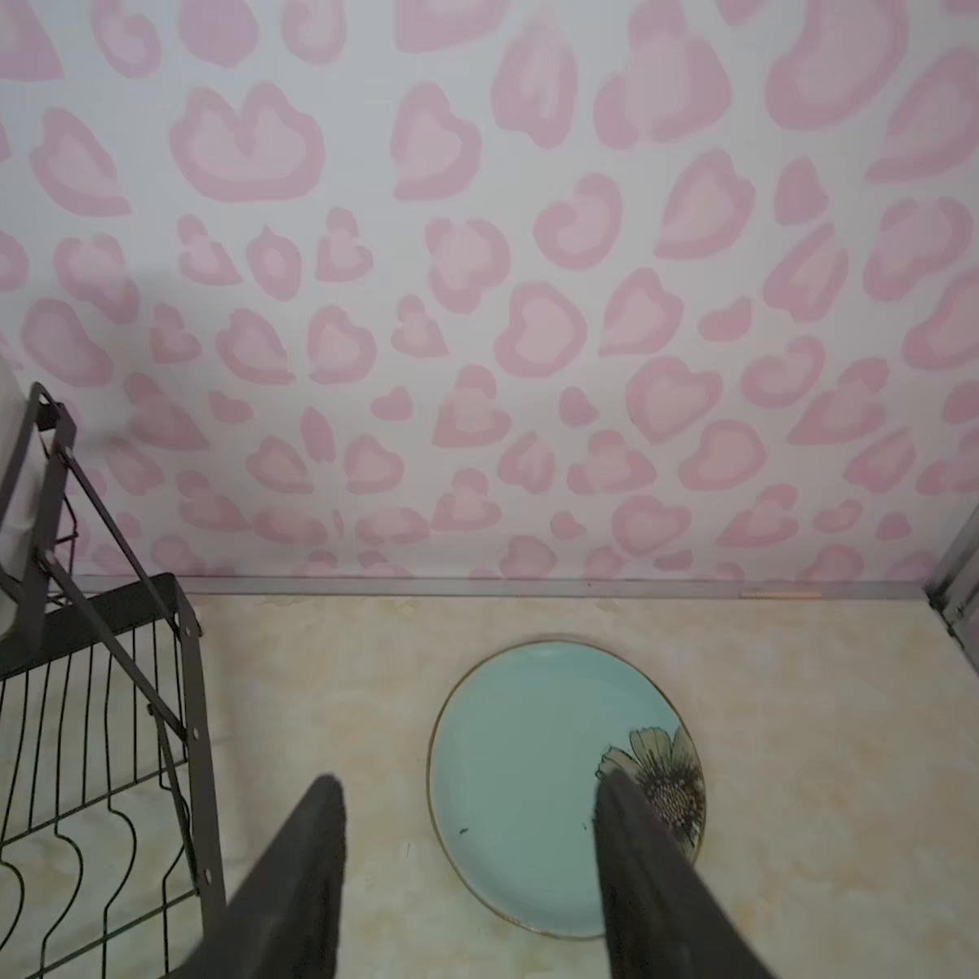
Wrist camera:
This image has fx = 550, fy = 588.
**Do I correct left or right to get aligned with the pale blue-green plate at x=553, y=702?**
right

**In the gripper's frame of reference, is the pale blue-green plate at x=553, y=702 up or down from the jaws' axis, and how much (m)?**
down 0.261

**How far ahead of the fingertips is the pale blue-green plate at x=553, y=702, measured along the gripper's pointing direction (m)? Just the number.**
0.273

